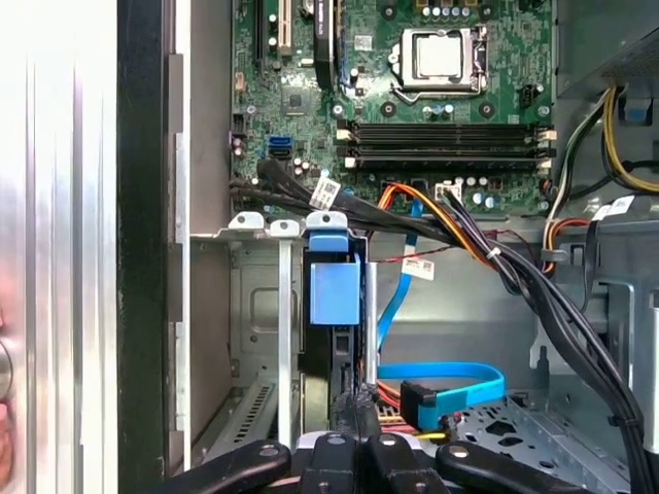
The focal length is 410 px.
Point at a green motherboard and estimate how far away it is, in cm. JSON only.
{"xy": [280, 100], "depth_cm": 31.1}
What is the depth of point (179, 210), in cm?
16.4
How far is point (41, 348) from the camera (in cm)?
33.9
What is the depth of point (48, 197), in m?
0.336
